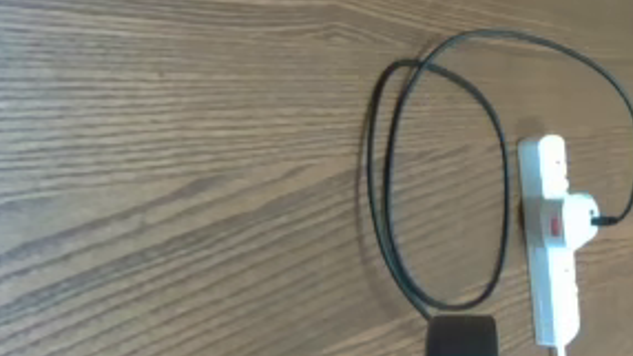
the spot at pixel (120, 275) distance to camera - 0.370 metres
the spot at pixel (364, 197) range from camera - 0.501 metres
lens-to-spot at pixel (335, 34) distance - 0.487 metres
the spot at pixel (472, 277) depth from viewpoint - 0.600 metres
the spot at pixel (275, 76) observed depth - 0.449 metres
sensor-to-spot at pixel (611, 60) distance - 0.847 metres
